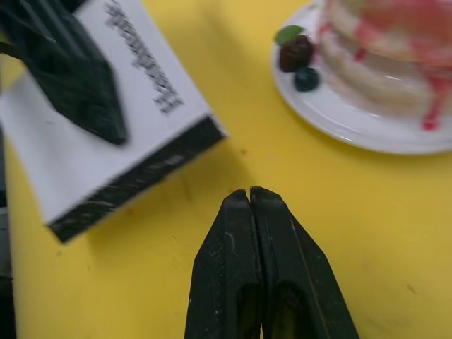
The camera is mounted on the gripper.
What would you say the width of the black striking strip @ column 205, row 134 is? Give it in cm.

1.0 centimeters.

